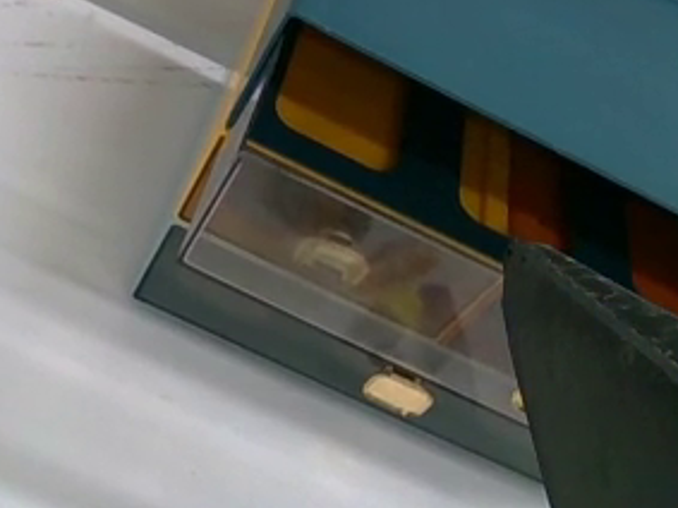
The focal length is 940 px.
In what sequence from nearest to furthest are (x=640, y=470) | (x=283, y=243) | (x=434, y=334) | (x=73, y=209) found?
1. (x=640, y=470)
2. (x=283, y=243)
3. (x=434, y=334)
4. (x=73, y=209)

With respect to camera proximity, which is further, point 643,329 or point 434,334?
point 434,334

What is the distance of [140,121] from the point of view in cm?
64.7

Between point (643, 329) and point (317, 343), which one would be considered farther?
point (317, 343)

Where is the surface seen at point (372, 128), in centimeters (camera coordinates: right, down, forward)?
(1.7, -6.8, 50.3)

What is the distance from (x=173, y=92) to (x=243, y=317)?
21.5 cm

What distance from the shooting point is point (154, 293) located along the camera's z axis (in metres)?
0.548

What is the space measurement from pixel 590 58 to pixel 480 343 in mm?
165

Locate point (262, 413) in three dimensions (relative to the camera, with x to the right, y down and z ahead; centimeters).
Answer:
(-4.6, 9.2, 55.8)

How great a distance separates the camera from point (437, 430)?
600mm

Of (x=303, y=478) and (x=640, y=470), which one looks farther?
(x=303, y=478)

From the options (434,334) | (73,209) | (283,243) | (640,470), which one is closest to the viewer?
(640,470)

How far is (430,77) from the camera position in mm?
416

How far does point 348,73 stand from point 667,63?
180 mm

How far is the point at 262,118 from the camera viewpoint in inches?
18.22

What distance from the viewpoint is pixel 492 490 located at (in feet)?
1.989

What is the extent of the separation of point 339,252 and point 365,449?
0.152 meters

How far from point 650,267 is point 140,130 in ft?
1.117

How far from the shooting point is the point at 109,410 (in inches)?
20.10

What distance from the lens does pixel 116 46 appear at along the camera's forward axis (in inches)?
26.86

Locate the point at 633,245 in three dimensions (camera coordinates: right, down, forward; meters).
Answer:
(0.166, -0.006, 0.549)

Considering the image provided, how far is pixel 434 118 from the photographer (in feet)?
1.753

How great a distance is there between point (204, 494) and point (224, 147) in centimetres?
18.9
